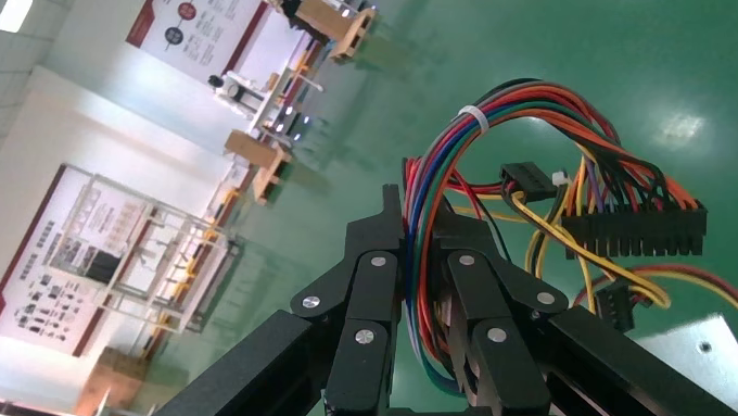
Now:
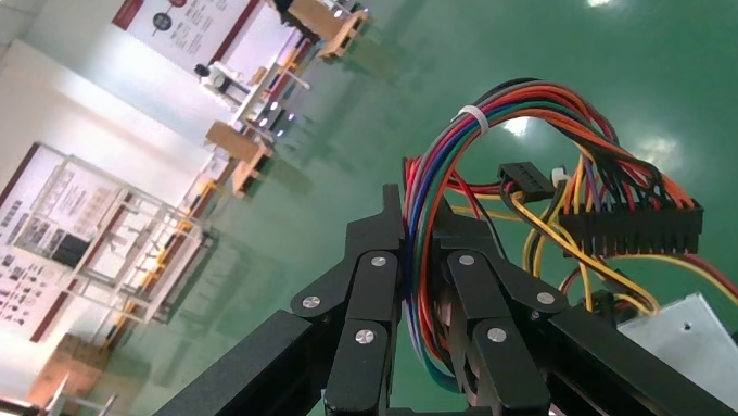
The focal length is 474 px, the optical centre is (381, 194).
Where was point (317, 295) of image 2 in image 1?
on the gripper
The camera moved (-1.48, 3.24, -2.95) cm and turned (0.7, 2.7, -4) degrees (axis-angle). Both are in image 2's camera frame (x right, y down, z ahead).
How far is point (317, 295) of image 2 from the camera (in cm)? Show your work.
Same point in image 1: it moves with the camera, so can't triangulate
Depth by eye ~ 10.9 cm
